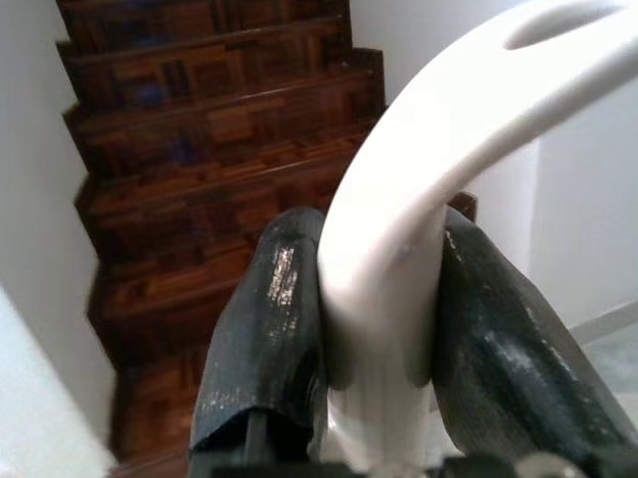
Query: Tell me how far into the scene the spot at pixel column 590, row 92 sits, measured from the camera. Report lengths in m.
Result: 0.071 metres
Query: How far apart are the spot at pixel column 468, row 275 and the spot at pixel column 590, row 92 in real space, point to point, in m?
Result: 0.040 metres
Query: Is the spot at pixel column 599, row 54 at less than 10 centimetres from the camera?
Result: yep
